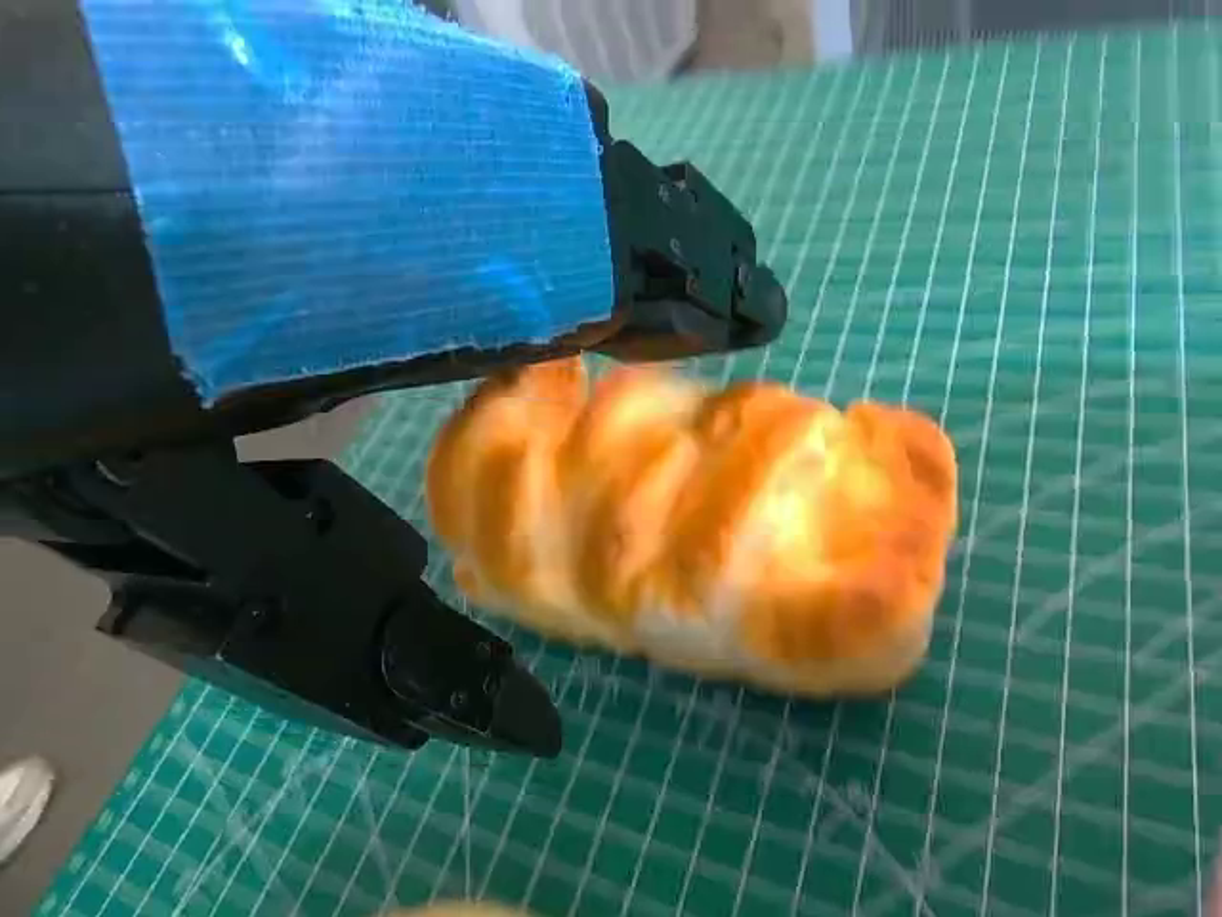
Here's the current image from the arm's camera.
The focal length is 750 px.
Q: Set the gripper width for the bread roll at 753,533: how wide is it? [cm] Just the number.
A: 5.3
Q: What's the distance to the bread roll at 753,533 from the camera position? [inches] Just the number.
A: 5.0
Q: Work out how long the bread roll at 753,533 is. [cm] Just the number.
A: 10.3
